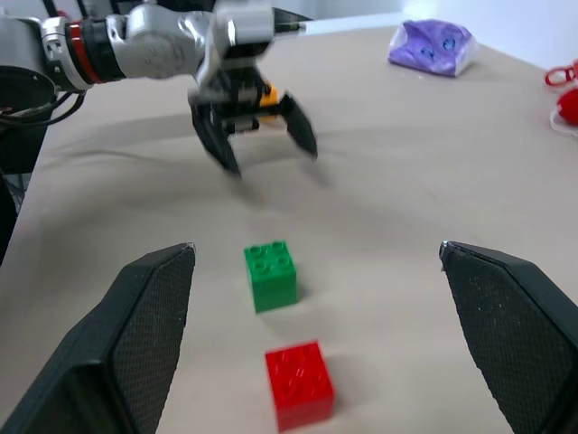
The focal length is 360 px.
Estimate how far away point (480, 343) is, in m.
0.083
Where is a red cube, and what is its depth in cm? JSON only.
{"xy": [302, 389], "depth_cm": 17.4}
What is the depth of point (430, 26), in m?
0.616
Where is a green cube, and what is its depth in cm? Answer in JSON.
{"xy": [272, 271], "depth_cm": 23.3}
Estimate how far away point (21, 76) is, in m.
0.305
